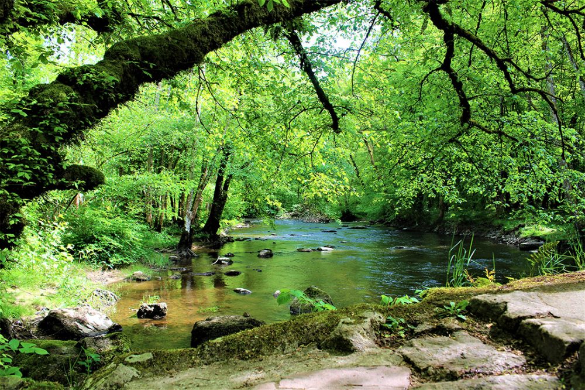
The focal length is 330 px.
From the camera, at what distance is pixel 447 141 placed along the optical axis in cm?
591

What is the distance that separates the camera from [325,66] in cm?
580

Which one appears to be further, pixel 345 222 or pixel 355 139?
pixel 345 222

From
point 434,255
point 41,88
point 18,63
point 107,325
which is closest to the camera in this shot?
point 18,63

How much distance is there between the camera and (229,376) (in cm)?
207

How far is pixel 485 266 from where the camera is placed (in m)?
12.6

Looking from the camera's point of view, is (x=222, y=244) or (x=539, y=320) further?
(x=222, y=244)

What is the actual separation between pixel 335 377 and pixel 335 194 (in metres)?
6.70

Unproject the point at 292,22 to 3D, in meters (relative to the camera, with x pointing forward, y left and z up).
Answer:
(5.00, 0.00, 2.64)

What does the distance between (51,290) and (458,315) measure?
8.93 m

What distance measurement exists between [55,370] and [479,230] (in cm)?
2396

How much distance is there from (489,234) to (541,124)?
17.4 metres

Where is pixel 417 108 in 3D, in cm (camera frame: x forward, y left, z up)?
(688, -265, 182)

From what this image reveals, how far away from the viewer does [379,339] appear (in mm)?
2350

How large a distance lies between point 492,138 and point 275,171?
435cm

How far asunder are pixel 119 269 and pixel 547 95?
13.1m

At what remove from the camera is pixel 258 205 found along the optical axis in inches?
506

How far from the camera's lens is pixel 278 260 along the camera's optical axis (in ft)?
47.5

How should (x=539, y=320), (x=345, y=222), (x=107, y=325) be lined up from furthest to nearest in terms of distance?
(x=345, y=222) → (x=107, y=325) → (x=539, y=320)

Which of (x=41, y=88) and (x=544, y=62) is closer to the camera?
(x=41, y=88)

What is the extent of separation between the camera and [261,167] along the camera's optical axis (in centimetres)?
770

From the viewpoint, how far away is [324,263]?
13648 mm

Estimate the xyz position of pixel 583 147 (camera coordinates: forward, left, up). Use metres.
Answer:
(8.38, -7.48, 1.23)
